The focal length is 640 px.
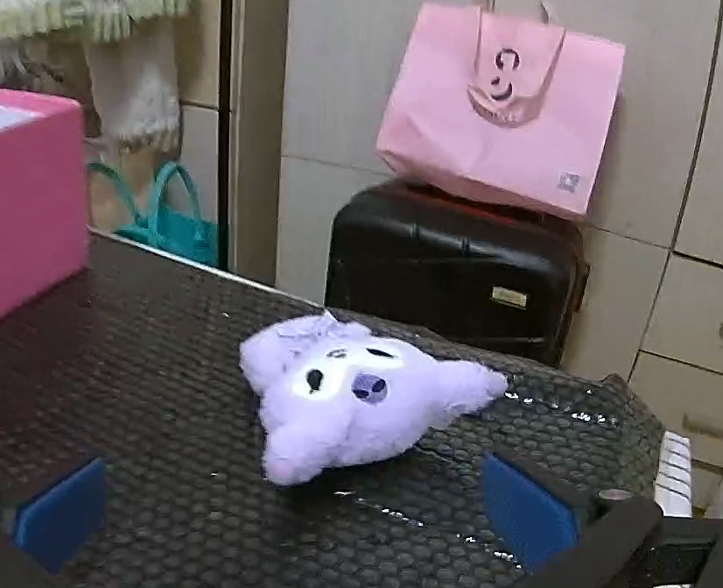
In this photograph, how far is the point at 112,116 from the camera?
4.124 feet

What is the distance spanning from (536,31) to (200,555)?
0.842 m

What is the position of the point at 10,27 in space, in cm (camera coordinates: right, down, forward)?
(-55.6, -44.2, 89.2)

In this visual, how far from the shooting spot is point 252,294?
1.282ft

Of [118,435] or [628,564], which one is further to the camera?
[118,435]

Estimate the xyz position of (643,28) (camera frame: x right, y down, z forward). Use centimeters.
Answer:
(42.2, -38.8, 84.7)

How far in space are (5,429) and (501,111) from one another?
2.515 feet

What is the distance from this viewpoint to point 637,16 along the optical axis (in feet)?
2.763

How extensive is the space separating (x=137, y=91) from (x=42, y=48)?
0.318 m

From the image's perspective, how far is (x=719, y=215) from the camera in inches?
35.81

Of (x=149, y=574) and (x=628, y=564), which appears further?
(x=149, y=574)

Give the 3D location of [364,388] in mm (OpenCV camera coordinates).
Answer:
(1, 36, 253)

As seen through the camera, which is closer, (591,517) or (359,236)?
(591,517)

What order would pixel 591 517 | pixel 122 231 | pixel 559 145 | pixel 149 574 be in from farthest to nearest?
pixel 122 231
pixel 559 145
pixel 149 574
pixel 591 517

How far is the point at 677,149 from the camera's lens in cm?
89.8

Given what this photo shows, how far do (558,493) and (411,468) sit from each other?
0.167m

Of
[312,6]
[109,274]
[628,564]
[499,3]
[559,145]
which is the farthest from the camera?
[312,6]

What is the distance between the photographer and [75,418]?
10.74 inches

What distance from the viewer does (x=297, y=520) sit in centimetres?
23.9

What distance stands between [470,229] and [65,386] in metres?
0.665

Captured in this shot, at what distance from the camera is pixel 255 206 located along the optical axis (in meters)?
1.333

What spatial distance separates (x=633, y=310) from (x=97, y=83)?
3.625 feet

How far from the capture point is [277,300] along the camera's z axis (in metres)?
0.388
